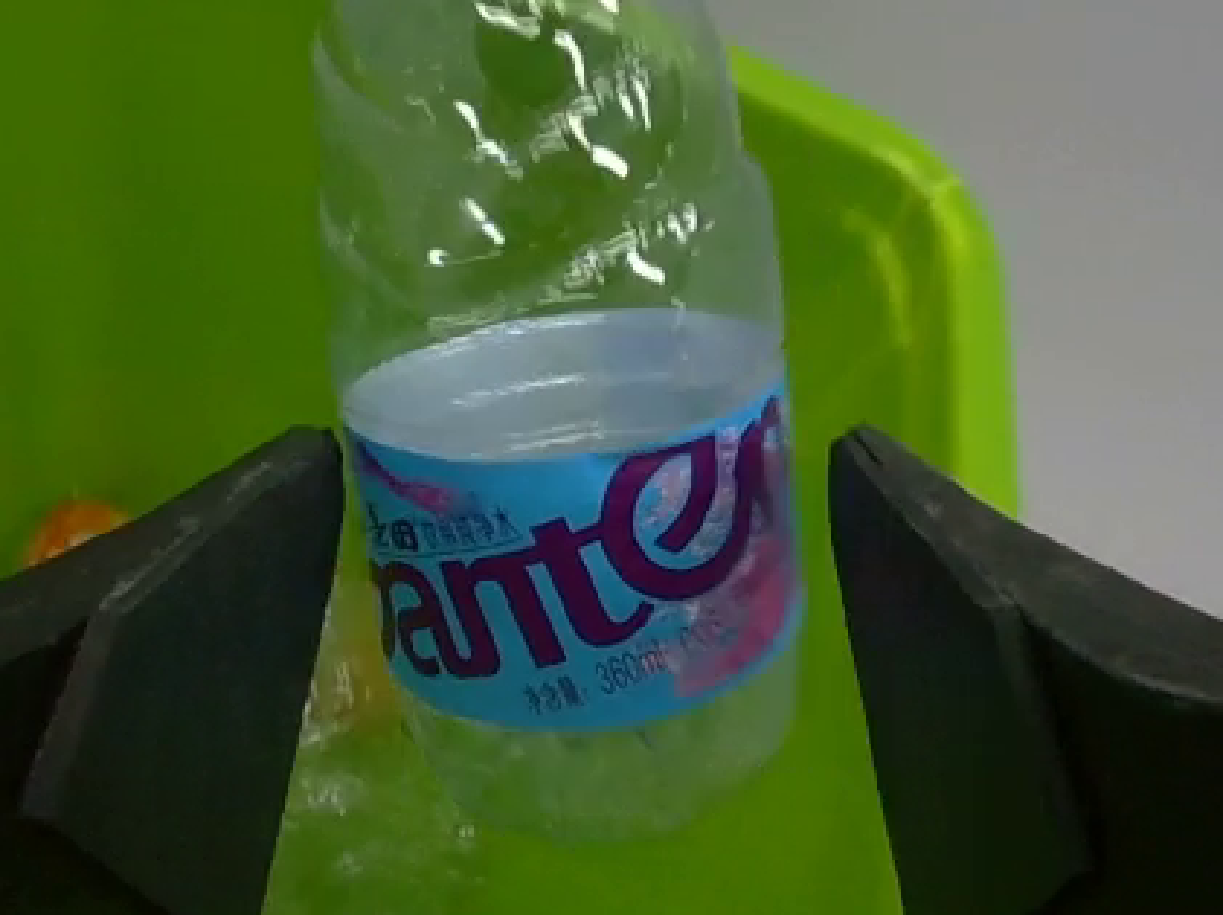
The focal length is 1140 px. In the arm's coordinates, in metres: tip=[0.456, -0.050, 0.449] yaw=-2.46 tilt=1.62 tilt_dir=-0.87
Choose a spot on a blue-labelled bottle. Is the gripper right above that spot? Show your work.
Blue-labelled bottle: pixel (547, 222)
Spot straight below the gripper: (585, 442)
Gap right in the image ≈ -0.014 m
Gap up in the image ≈ 0.013 m
Image right, in the arm's axes = (cos(yaw), sin(yaw)) = (cos(-2.46), sin(-2.46)) = (-0.777, -0.630)
Image up, in the arm's axes = (-sin(yaw), cos(yaw)) = (0.630, -0.777)
Move = gap right × image right + gap up × image up = -0.014 × (-0.777, -0.630) + 0.013 × (0.630, -0.777) = (0.019, -0.001) m
New position = tip + move = (0.456, -0.050) + (0.019, -0.001) = (0.475, -0.051) m
Distance to move = √(0.019² + (-0.001)²) = 0.019 m
Lined up (within 0.02 m)? 0.019 < 0.02, so yes
